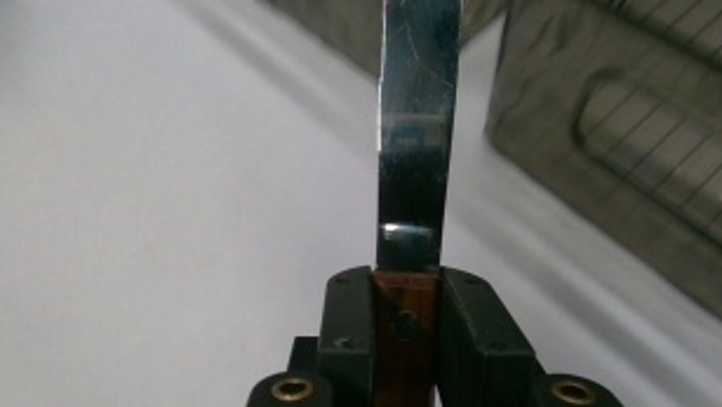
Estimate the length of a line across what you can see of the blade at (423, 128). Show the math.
Physical span ≈ 1.2 cm
Endpoints: (379, 127), (450, 130)
Span in pixels = √((450 − 379)² + (130 − 127)²) = 71 px
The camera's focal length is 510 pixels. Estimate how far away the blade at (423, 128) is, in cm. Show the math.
Distance = focal length × physical span / span in pixels = 510 × 1.2 / 71 = 8.6 cm
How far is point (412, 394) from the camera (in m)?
0.090
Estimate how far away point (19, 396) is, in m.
0.182
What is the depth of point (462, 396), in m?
0.078
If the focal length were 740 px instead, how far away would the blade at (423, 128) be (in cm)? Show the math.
Distance = focal length × physical span / span in pixels = 740 × 1.2 / 71 = 12.5 cm
